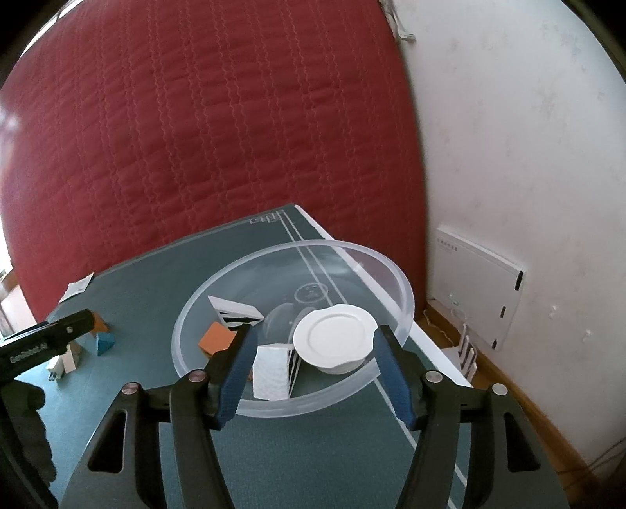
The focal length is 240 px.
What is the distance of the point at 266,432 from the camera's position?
0.457 feet

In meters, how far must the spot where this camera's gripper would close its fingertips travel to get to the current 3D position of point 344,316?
0.075

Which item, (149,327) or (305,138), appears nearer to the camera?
(149,327)

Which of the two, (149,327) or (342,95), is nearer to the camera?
(149,327)

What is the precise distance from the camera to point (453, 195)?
0.696 m

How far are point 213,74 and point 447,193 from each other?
2.725 ft

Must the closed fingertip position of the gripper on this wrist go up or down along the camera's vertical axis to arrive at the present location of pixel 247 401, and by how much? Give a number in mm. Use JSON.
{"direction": "down", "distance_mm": 47}

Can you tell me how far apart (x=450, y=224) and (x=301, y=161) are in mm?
559

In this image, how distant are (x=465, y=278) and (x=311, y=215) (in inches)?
23.06

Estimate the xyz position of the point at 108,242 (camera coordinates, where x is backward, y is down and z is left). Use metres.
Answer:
(-0.527, -0.068, 0.618)

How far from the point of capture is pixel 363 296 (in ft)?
0.815

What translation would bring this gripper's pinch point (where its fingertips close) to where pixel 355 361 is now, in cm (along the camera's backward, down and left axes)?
(-3.1, 3.2, -2.9)

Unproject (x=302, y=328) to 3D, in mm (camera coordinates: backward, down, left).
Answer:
(-193, 52, 9)

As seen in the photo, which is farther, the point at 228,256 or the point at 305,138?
the point at 305,138

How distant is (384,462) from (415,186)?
0.861m

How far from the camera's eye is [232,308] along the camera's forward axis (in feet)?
0.752

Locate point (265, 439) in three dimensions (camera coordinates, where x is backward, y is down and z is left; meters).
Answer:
(-0.134, 0.123, 0.034)

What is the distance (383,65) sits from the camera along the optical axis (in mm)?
573

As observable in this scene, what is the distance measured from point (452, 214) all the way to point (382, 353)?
812mm

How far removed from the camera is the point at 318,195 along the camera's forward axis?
693 millimetres

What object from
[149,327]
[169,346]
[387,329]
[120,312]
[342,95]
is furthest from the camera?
[342,95]

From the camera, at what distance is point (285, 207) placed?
1.948ft

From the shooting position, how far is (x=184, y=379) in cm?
6.9

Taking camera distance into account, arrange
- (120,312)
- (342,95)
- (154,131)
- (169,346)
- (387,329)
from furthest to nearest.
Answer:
(342,95) > (154,131) > (120,312) > (169,346) > (387,329)

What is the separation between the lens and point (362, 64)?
21.88 inches

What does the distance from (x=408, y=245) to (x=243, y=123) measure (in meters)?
0.715

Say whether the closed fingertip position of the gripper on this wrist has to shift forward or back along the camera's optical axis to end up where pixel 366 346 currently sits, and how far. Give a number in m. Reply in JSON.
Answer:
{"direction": "forward", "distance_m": 0.038}
